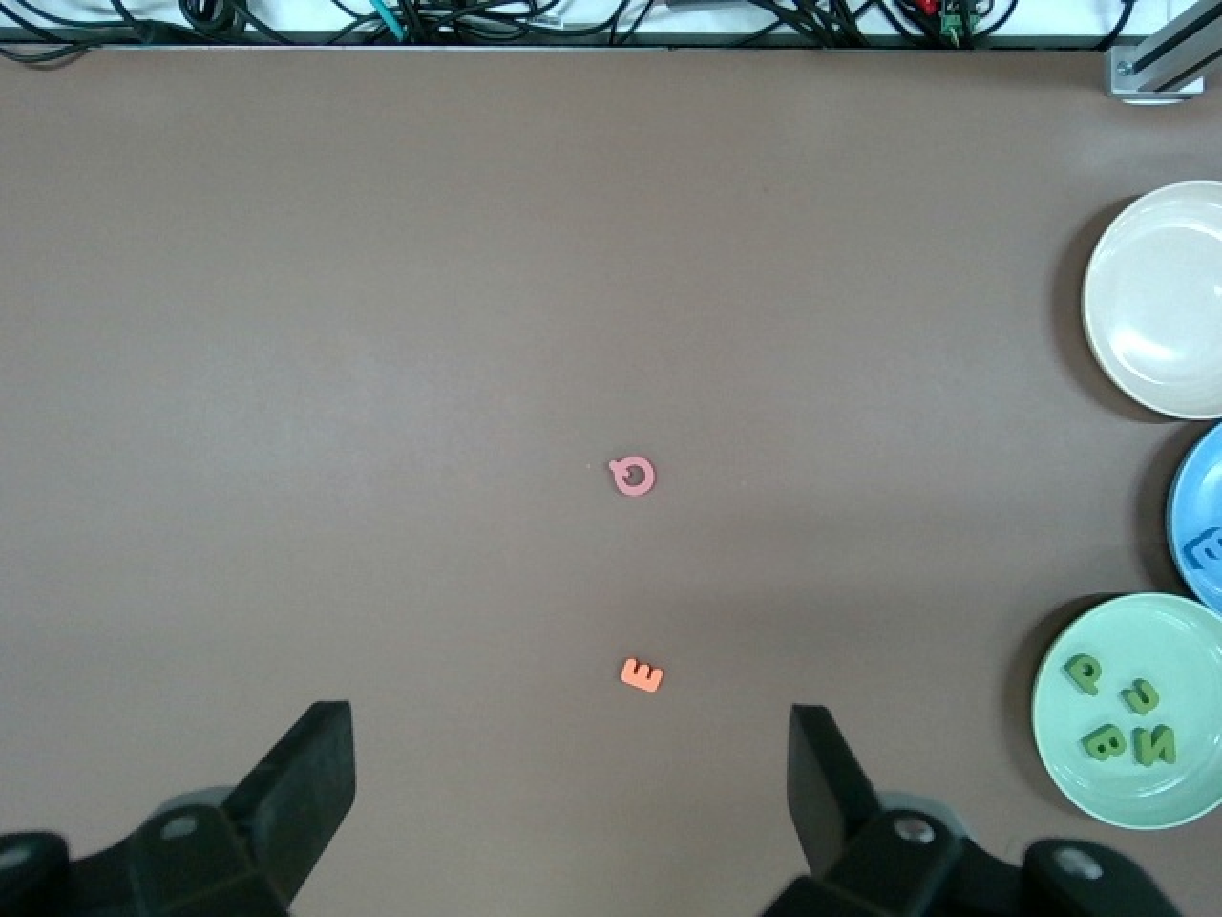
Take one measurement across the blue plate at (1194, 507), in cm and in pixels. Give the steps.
Real size ≈ 12.5 cm
Opposite edges: (1195, 446), (1195, 595)
Size in the image = 595 − 446 = 149 px
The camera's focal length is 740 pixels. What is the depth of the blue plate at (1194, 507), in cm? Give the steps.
Depth = focal length × real size ÷ size in the image = 740 × 12.5 ÷ 149 = 62.1 cm
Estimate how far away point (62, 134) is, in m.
0.60
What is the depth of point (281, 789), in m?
0.12
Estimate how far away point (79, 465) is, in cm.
60.4
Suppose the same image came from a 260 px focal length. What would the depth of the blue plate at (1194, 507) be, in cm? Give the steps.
Depth = focal length × real size ÷ size in the image = 260 × 12.5 ÷ 149 = 21.8 cm
